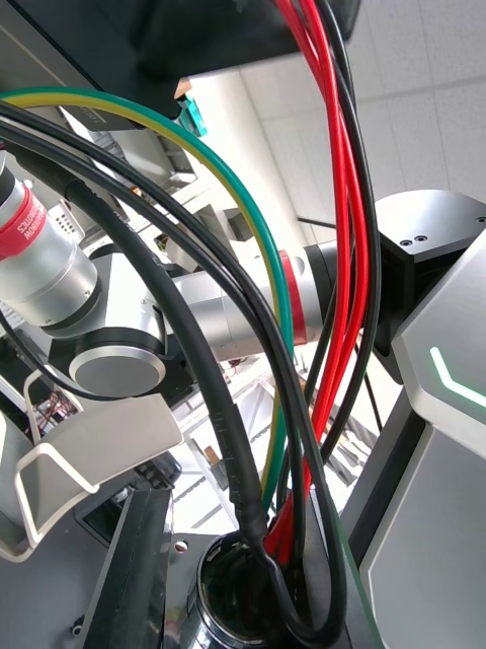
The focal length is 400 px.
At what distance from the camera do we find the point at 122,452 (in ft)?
3.899

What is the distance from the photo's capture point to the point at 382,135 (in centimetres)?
213.5

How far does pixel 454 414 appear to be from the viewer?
0.168 meters

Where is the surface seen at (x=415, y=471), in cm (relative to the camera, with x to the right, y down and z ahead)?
(8.1, 6.9, 18.3)

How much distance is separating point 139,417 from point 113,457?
0.528 feet

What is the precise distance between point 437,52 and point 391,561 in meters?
2.074

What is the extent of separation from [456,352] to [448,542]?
81 millimetres

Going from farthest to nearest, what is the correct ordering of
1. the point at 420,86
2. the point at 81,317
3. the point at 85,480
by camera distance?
the point at 420,86 > the point at 85,480 > the point at 81,317

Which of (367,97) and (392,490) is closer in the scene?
(392,490)

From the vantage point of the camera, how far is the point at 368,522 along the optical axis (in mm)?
189

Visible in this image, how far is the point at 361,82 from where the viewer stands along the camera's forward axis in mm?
2017

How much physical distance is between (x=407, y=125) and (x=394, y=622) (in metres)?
2.273

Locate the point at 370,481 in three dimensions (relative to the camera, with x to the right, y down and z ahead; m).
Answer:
(0.068, 0.083, 0.207)

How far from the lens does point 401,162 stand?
84.88 inches

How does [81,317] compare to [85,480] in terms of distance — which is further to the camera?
[85,480]

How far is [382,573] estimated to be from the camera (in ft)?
0.548

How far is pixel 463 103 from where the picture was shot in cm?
169.3
